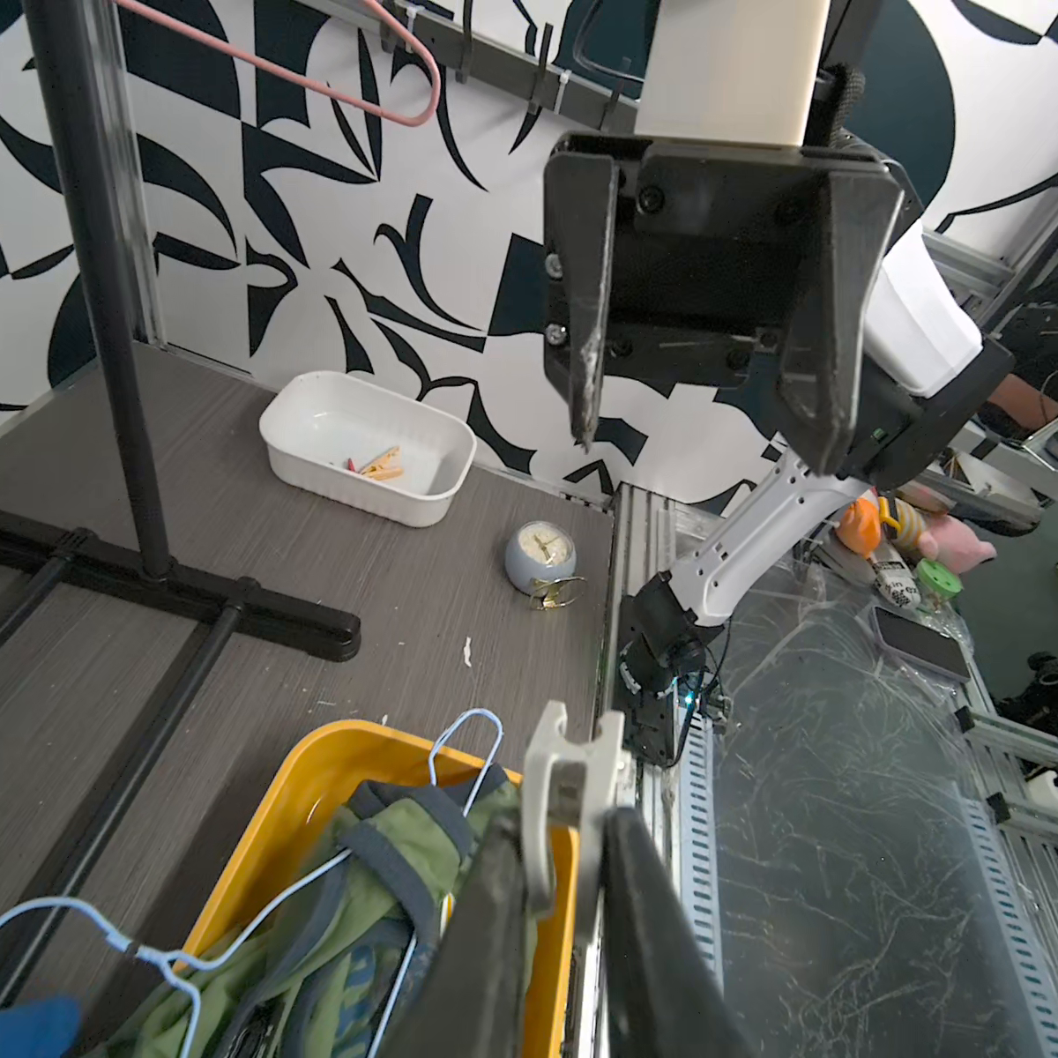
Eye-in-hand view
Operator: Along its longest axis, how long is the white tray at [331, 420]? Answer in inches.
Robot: ~9.9 inches
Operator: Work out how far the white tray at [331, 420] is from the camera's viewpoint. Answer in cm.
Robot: ~80.4 centimetres
